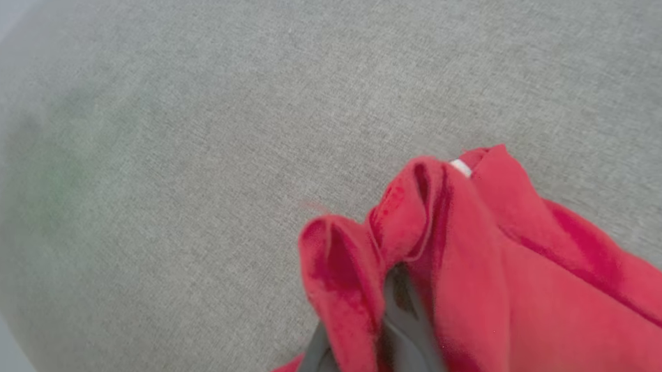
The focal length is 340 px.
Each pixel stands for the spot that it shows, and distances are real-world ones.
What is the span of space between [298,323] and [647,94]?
8.03 inches

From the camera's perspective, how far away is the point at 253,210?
0.647ft

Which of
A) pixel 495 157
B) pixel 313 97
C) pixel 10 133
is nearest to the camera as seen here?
pixel 495 157

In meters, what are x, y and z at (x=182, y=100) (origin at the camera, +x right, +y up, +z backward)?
(-0.101, 0.058, -0.248)

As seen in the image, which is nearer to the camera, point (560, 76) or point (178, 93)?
point (560, 76)

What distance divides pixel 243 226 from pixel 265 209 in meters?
0.02

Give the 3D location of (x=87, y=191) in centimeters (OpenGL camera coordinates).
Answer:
(-17.1, -0.4, -25.5)

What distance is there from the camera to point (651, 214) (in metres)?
0.13

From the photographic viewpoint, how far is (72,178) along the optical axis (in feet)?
0.87

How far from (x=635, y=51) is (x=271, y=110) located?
0.665 ft

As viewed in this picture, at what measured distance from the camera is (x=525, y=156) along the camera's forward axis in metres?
0.16

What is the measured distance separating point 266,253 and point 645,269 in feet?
0.55

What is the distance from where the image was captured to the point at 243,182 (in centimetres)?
20.6

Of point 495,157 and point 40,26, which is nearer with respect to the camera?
point 495,157

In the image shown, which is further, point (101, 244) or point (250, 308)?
point (101, 244)

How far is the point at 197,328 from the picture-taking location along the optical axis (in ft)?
0.62

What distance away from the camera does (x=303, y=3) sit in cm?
25.1

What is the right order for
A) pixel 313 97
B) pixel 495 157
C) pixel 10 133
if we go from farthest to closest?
1. pixel 10 133
2. pixel 313 97
3. pixel 495 157

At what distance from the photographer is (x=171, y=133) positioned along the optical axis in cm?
24.0

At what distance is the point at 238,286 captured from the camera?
0.19 meters

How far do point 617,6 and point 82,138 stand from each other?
1.203ft

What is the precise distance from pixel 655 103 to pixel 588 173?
2.00 inches

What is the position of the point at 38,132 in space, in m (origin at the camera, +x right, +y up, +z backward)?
(-0.242, 0.044, -0.304)
